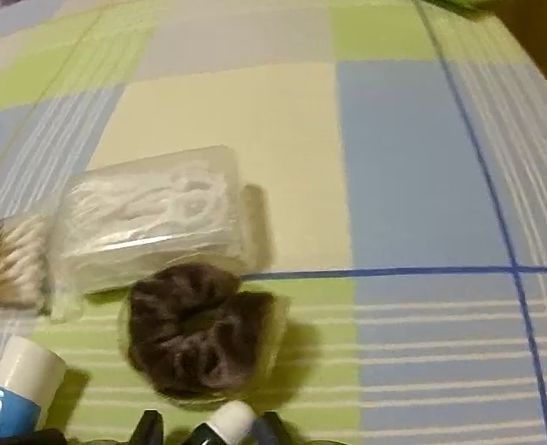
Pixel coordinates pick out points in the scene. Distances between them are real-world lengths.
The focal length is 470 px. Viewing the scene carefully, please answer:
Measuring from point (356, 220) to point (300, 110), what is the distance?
90mm

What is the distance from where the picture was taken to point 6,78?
1.215 ft

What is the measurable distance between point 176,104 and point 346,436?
0.225 metres

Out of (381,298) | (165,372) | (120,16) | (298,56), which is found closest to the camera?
(165,372)

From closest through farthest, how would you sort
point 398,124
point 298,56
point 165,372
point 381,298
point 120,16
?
point 165,372, point 381,298, point 398,124, point 298,56, point 120,16

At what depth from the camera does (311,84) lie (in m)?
0.297

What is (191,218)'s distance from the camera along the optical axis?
193mm

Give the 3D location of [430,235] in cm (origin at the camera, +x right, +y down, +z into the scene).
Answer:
(7.2, 0.4, 21.3)

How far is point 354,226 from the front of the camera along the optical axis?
0.720 feet

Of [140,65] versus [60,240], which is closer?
[60,240]

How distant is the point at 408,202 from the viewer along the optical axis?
226 mm

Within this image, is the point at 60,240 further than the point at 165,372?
Yes

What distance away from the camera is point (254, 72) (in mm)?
313

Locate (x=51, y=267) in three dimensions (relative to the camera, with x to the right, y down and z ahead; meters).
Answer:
(-0.102, 0.019, 0.205)

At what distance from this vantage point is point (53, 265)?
203mm

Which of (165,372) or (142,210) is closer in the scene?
(165,372)

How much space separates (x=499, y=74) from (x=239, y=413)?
28.1cm

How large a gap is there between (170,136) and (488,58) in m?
0.230

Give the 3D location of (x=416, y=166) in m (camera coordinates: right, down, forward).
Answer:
(0.075, -0.031, 0.242)

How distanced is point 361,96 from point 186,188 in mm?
138

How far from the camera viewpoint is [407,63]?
0.307m

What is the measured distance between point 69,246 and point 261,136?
12.4cm

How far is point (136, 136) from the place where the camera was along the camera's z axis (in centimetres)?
28.1
